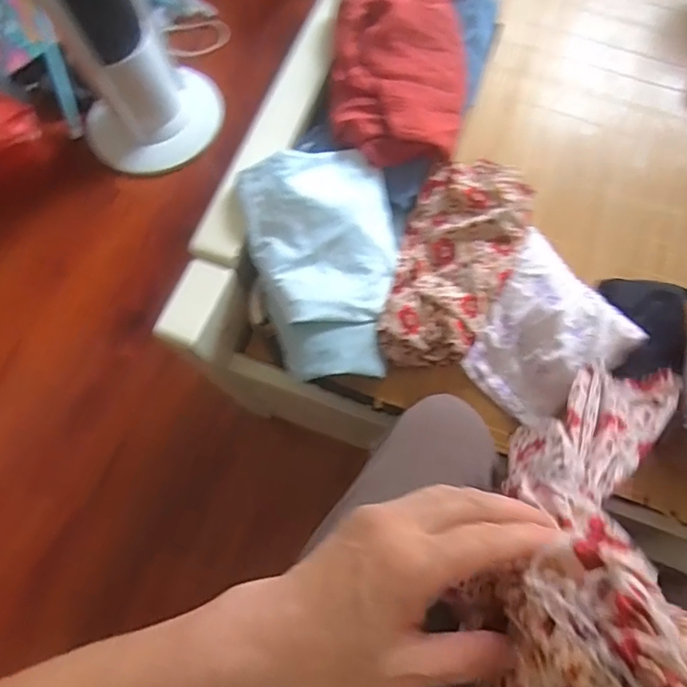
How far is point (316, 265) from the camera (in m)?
0.601
